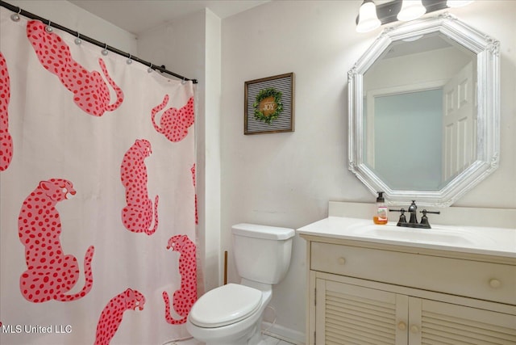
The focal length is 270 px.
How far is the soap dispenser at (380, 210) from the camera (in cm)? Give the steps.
Opposite edges: (381, 191), (380, 224)
Physical size ≈ 18.1 cm
Apparent size = √((381 − 380)² + (224 − 191)²) = 33 px
Distance = focal length × physical size / apparent size = 270 × 18.1 / 33 = 148.1 cm
